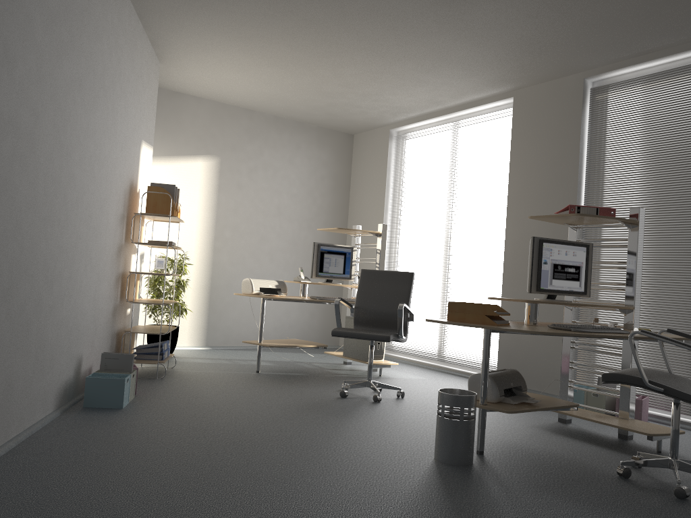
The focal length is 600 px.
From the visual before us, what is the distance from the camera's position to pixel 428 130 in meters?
7.27

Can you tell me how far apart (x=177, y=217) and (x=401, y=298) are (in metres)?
2.05

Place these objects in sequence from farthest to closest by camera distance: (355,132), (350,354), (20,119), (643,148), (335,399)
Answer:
(355,132) > (350,354) > (643,148) > (335,399) > (20,119)

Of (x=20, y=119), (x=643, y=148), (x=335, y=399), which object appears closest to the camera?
(x=20, y=119)

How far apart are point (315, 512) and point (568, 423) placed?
8.80 ft

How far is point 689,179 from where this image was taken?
469cm

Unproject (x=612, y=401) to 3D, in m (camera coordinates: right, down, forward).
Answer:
(2.11, 1.13, 4.72)

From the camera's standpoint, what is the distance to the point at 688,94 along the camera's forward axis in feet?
15.6

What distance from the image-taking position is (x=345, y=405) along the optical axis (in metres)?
4.49

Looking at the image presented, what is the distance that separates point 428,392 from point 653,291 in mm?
2035

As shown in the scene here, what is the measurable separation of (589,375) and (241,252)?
4.23 m

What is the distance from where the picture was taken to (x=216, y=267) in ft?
23.8

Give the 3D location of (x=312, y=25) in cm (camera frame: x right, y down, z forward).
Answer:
(-27, -191, 490)

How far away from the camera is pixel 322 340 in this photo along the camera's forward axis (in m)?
8.15

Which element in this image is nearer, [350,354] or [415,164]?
[350,354]

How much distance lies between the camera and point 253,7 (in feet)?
15.2

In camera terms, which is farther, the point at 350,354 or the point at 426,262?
the point at 426,262

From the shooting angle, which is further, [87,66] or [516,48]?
[516,48]

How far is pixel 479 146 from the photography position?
653 cm

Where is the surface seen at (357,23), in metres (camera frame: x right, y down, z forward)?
(0.09, -1.89, 4.80)

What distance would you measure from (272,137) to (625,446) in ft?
18.0

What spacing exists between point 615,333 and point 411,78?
346 cm

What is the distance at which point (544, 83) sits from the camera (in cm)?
581
